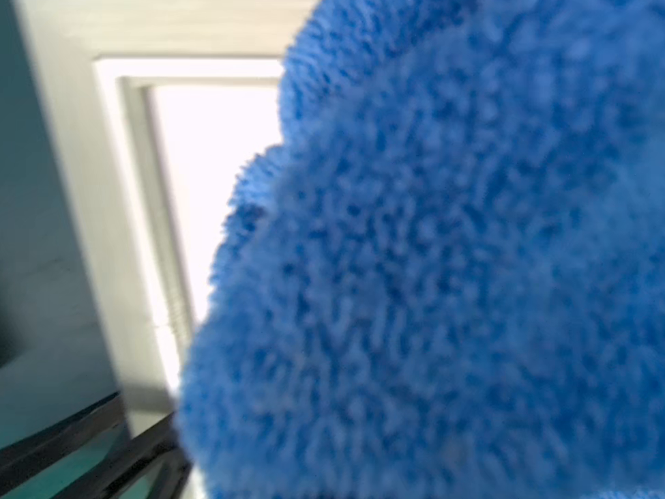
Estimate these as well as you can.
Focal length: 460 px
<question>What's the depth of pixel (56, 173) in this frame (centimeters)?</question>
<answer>About 19.1cm.</answer>
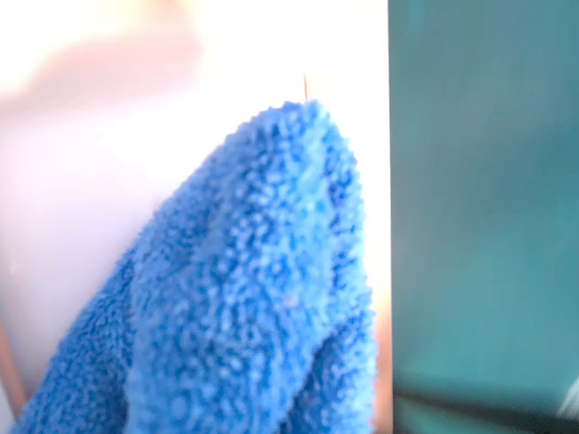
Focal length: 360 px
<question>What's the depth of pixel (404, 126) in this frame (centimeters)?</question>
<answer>About 16.4cm.</answer>
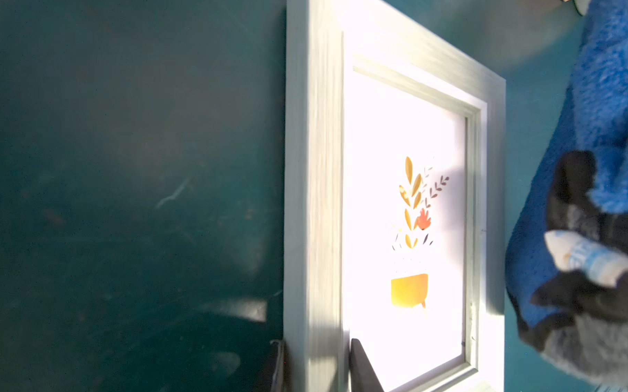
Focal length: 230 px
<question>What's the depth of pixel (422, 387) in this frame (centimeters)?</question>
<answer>About 11.9cm.</answer>
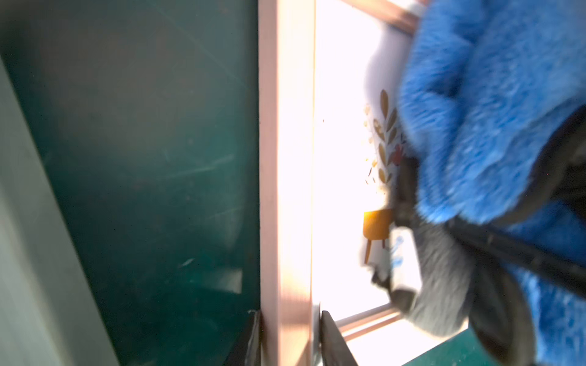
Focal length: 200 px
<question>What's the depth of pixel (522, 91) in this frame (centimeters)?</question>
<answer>About 6.2cm.</answer>
